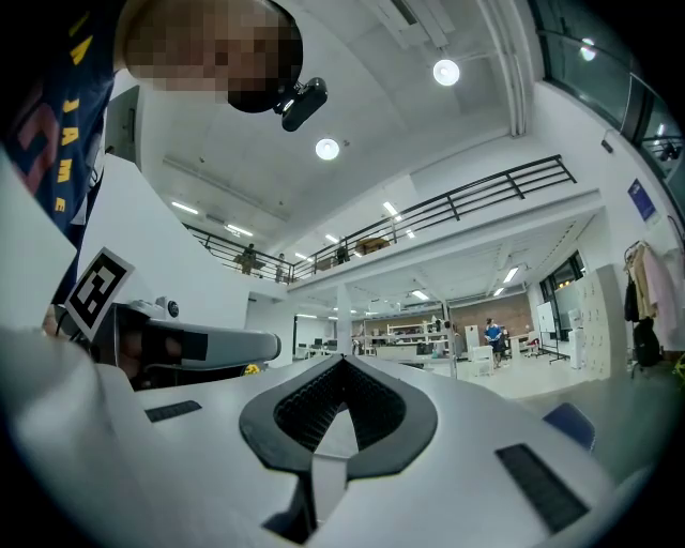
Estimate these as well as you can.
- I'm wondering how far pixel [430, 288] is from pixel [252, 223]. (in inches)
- Roughly 268.6 inches in a straight line.
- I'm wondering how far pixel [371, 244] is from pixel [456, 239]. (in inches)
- Roughly 76.2 inches in a straight line.
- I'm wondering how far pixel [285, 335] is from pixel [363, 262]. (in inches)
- Roughly 161.0 inches in a straight line.
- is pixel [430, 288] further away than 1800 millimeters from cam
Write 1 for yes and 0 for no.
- 1
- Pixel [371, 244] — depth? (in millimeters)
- 3816 millimeters, roughly.
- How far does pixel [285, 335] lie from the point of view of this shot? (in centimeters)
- I'd estimate 547.8 centimeters.
